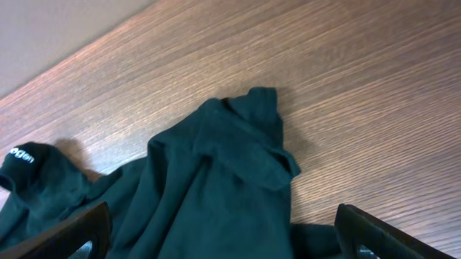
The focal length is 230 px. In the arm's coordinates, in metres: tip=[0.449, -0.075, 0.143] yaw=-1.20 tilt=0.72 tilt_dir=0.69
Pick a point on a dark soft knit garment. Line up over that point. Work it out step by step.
Dark soft knit garment: pixel (197, 197)
Where the gripper would land: (268, 199)
Gap right in the image ≈ -0.077 m
Gap up in the image ≈ 0.002 m
Image right, in the arm's axes = (cos(yaw), sin(yaw)) = (cos(-1.20), sin(-1.20)) = (0.362, -0.932)
Image up, in the arm's axes = (-sin(yaw), cos(yaw)) = (0.932, 0.362)
Move = gap right · image right + gap up · image up = -0.077 · (0.362, -0.932) + 0.002 · (0.932, 0.362) = (-0.026, 0.072) m
New position = tip + move = (0.449, -0.075) + (-0.026, 0.072) = (0.423, -0.003) m
Distance to move = √((-0.026)² + 0.072²) = 0.077 m
Already lined up (within 0.02 m)? 0.077 ≥ 0.02, so no
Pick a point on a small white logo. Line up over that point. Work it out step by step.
Small white logo: pixel (19, 154)
Where the gripper would land: (268, 199)
Gap right in the image ≈ -0.296 m
Gap up in the image ≈ 0.050 m
Image right, in the arm's axes = (cos(yaw), sin(yaw)) = (cos(-1.20), sin(-1.20)) = (0.362, -0.932)
Image up, in the arm's axes = (-sin(yaw), cos(yaw)) = (0.932, 0.362)
Move = gap right · image right + gap up · image up = -0.296 · (0.362, -0.932) + 0.050 · (0.932, 0.362) = (-0.061, 0.294) m
New position = tip + move = (0.449, -0.075) + (-0.061, 0.294) = (0.388, 0.219) m
Distance to move = √((-0.061)² + 0.294²) = 0.300 m
Already lined up (within 0.02 m)? 0.300 ≥ 0.02, so no
